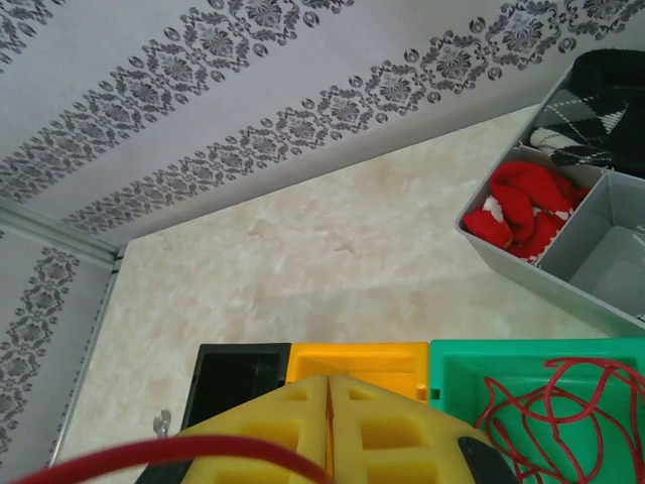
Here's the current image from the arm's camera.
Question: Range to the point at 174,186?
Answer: approx. 23.7 inches

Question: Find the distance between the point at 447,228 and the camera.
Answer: approx. 15.1 inches

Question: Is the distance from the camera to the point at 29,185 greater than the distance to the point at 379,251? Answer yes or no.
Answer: yes

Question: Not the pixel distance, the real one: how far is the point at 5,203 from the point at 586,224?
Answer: approx. 33.3 inches

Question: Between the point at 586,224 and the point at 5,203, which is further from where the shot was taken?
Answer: the point at 5,203

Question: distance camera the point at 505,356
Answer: approx. 9.4 inches

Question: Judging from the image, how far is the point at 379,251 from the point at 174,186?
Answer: approx. 13.8 inches

